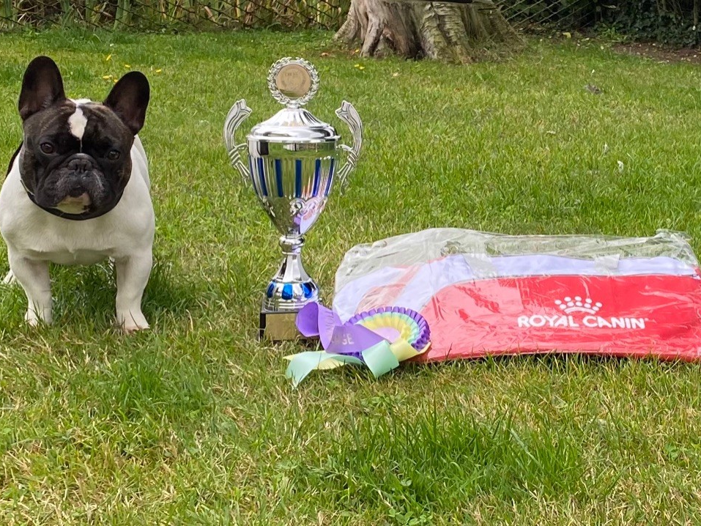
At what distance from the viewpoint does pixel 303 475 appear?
6.04 feet

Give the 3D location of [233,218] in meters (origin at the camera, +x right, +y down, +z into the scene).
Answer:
(-0.54, -0.20, 3.78)

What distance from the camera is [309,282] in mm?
2657

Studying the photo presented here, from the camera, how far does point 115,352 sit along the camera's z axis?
247cm

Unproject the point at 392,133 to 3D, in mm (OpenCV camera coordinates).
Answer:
(279, -866, 5503)

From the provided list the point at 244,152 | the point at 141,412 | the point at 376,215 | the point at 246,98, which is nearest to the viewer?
the point at 141,412

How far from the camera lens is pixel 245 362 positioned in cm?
240

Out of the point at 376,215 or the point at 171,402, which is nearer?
the point at 171,402

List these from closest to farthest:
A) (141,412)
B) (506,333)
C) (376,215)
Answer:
(141,412) → (506,333) → (376,215)

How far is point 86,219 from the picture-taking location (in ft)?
7.64

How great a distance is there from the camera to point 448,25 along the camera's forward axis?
9.32 m

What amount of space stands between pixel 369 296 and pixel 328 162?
0.50 m

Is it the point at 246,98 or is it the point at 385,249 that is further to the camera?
the point at 246,98

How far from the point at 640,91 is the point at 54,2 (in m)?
8.22

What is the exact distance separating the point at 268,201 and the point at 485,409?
0.97 metres

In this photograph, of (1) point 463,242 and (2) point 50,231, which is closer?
(2) point 50,231

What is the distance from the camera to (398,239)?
3244 millimetres

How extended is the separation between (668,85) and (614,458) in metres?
7.06

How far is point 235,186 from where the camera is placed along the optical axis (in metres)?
4.30

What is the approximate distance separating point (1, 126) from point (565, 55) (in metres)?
7.34

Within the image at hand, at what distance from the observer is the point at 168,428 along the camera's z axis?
2023mm

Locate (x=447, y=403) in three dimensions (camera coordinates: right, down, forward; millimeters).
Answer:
(256, 369, 2163)

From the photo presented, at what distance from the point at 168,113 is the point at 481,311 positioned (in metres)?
4.08
